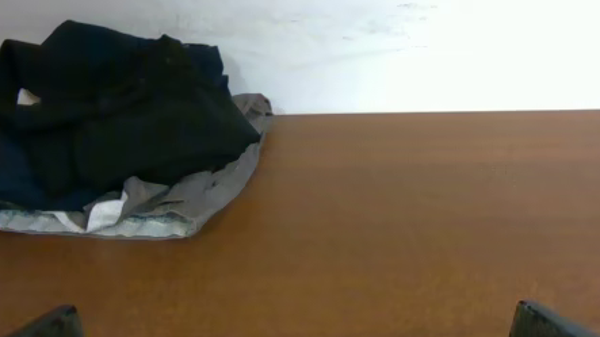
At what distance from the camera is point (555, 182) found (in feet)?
1.52

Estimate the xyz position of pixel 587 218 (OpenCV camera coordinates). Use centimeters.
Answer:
(26.8, 4.7, 40.6)

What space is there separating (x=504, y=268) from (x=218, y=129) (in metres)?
0.29

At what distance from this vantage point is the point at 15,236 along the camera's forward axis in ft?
1.30

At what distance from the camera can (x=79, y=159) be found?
389 millimetres

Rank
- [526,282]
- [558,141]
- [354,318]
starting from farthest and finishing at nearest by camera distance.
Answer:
[558,141]
[526,282]
[354,318]

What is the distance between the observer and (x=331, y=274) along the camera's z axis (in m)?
0.35

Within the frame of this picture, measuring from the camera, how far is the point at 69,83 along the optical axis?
18.80 inches

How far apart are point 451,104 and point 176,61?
377 millimetres

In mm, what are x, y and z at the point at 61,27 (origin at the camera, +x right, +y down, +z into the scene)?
(-289, -171, 531)

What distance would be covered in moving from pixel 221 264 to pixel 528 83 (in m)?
0.50

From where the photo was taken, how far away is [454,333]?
0.30 metres

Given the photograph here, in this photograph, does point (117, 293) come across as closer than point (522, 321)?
No

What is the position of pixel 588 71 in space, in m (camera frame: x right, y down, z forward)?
(0.396, -0.134, 0.600)

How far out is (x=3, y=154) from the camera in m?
0.41

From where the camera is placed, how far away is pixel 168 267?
35.9 centimetres

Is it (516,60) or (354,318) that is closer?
(354,318)

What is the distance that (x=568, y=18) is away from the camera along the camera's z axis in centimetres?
56.5

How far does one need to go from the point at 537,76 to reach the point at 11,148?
0.64 m

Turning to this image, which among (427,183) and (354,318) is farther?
(427,183)

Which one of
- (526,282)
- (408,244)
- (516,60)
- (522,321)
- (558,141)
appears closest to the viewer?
(522,321)

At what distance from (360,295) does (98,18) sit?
1.578 feet

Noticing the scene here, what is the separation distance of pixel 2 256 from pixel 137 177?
0.426 feet
